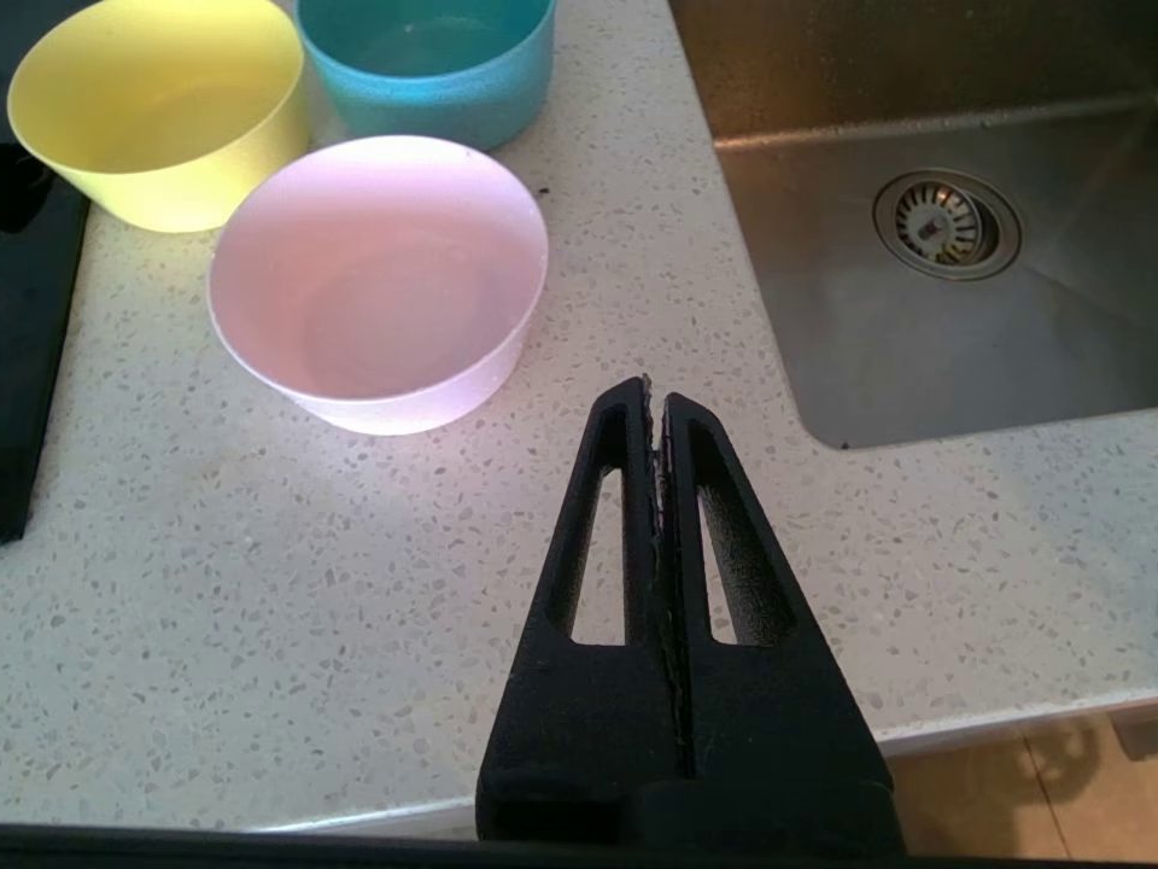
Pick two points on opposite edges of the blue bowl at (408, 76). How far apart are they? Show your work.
True span ≈ 9.9 cm
Endpoints: (317, 76), (551, 76)
Span in pixels = 551 − 317 = 234 px
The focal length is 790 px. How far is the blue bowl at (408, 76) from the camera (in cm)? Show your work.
Depth = focal length × true span ÷ span in pixels = 790 × 9.9 ÷ 234 = 33.4 cm
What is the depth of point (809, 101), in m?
0.636
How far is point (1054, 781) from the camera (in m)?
1.008
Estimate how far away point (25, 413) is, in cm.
29.9
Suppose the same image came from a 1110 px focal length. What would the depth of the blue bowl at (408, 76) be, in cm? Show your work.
Depth = focal length × true span ÷ span in pixels = 1110 × 9.9 ÷ 234 = 47.0 cm
